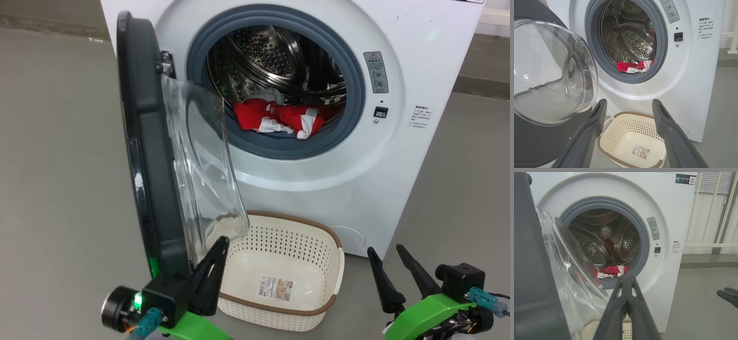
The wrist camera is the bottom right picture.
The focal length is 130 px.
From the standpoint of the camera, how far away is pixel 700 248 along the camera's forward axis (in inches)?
66.32

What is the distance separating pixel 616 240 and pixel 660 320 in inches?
19.84

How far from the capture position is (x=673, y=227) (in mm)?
466

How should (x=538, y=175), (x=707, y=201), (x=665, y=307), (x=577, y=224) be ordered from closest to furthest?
(x=538, y=175) < (x=665, y=307) < (x=577, y=224) < (x=707, y=201)

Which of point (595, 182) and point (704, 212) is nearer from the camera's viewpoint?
point (595, 182)

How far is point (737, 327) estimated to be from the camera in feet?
2.391

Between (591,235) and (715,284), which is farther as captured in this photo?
(715,284)

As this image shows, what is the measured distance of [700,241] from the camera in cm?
158.8

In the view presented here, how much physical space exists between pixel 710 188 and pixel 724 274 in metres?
0.878

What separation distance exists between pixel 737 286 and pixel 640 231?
1.180 meters

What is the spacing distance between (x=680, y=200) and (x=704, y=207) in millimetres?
1275

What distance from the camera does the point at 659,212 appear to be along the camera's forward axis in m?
0.451

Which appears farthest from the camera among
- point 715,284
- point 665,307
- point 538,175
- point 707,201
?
point 707,201

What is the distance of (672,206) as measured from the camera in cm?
44.2

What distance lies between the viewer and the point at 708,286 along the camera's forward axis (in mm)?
1133

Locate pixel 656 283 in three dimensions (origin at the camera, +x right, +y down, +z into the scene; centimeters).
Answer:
(12.5, 11.6, 53.9)

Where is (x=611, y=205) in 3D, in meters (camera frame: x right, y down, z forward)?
(-0.046, -0.157, 0.434)

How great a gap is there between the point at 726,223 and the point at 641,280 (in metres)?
1.497

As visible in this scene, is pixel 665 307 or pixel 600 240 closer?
pixel 665 307

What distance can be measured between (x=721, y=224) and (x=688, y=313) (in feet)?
3.958

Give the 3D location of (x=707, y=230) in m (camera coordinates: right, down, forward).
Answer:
(0.944, -0.294, 1.553)

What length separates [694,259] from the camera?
150.6cm

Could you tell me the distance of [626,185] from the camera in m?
0.419
